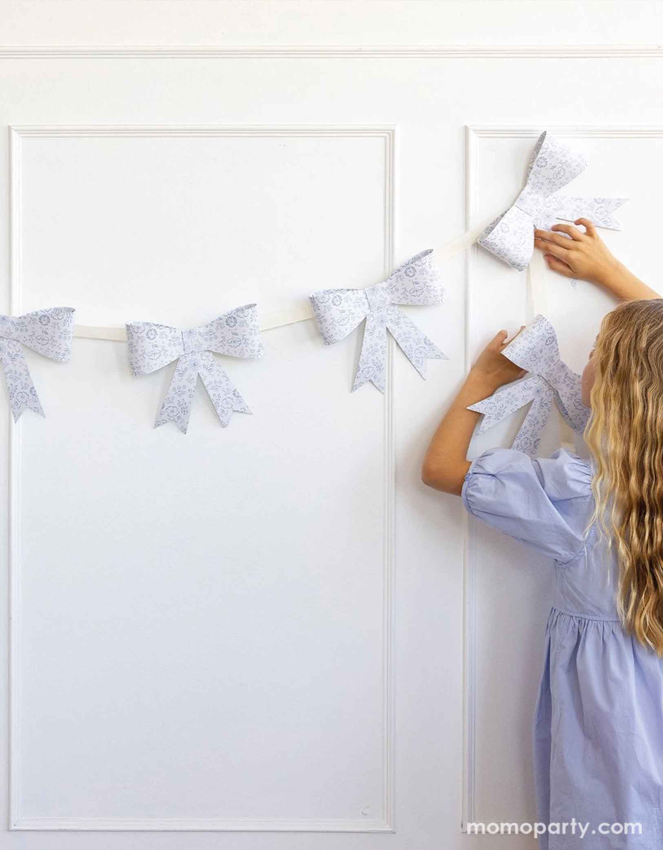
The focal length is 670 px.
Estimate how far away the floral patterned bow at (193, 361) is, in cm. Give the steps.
Opposite edges: (130, 370), (261, 349)
Real span ≈ 24.1 cm
Span in the image = √((261 − 130)² + (370 − 349)²) = 133 px
Distance from the camera = focal length × real span / span in the image = 670 × 24.1 / 133 = 121.4 cm
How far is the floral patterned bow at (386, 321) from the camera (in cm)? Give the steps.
Opposite edges: (321, 338), (443, 291)
Real span ≈ 23.7 cm
Span in the image = √((443 − 321)² + (338 − 291)²) = 131 px
Distance from the camera = focal length × real span / span in the image = 670 × 23.7 / 131 = 121.2 cm
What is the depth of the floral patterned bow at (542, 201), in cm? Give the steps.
Opposite edges: (582, 156), (514, 269)
Real span ≈ 23.8 cm
Span in the image = √((582 − 514)² + (269 − 156)²) = 132 px
Distance from the camera = focal length × real span / span in the image = 670 × 23.8 / 132 = 120.8 cm
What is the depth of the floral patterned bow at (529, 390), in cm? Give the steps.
Opposite edges: (522, 328), (580, 435)
Real span ≈ 22.2 cm
Span in the image = √((580 − 522)² + (435 − 328)²) = 122 px
Distance from the camera = focal length × real span / span in the image = 670 × 22.2 / 122 = 121.9 cm
